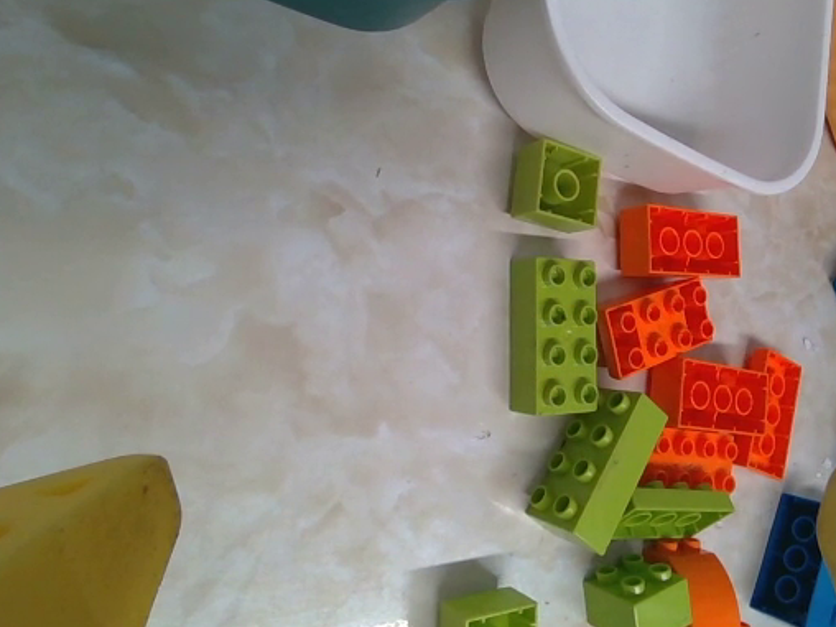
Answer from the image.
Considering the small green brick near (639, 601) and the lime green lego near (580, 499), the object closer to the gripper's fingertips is the lime green lego.
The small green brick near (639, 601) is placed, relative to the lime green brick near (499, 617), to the right in this shot.
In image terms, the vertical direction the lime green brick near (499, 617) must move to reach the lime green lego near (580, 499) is up.
